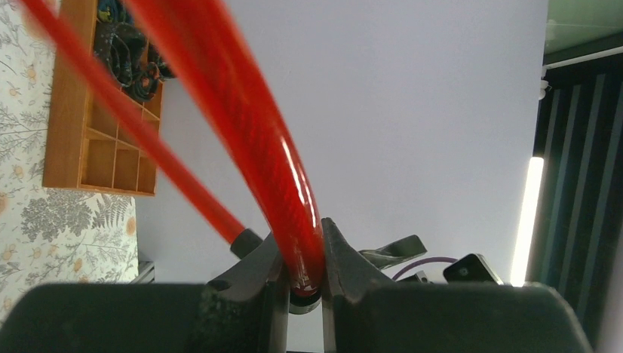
Please report the distance between the lens and the surface at 287,232. Answer in centimetres. No need to be exact. Don't use digits.
Nine centimetres.
Depth to the surface at 491,257, please. Answer in centimetres. No need to be exact. Don't use digits.
Eighty-three centimetres.
closer one? the surface at 16,185 / the surface at 590,92
The surface at 16,185.
Say the depth of the surface at 605,32. Answer in centimetres. No need to be exact. Don't use digits.
One hundred forty-one centimetres.
Tell me which of the surface at 41,100 and the surface at 596,311 sits nearer to the lens.
The surface at 41,100.
Distance, the surface at 41,100 to the surface at 590,92? Answer in centimetres. No need to be exact. Don't use digits.
Two hundred thirty-six centimetres.
